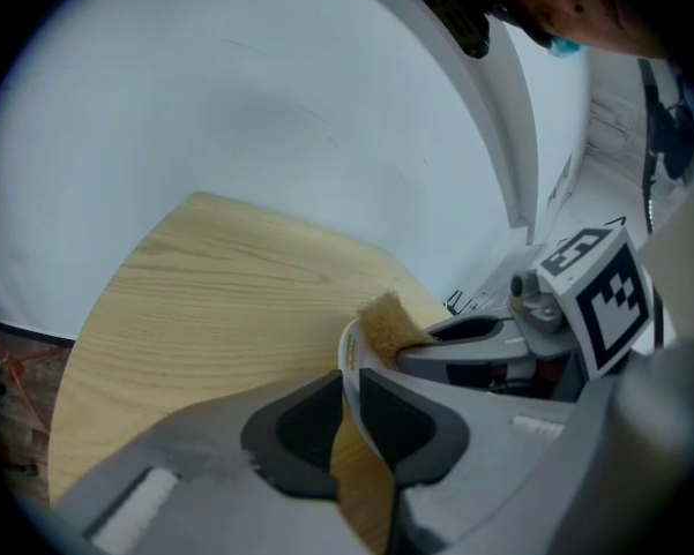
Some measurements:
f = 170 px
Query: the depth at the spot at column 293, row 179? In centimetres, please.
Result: Approximately 35.3 centimetres.
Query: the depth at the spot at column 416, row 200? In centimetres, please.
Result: Approximately 52.3 centimetres.
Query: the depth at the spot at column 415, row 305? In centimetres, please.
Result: Approximately 33.5 centimetres.
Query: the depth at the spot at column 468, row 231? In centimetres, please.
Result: Approximately 74.9 centimetres.
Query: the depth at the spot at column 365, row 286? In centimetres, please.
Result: Approximately 29.6 centimetres.
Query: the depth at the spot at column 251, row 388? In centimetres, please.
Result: Approximately 10.3 centimetres.
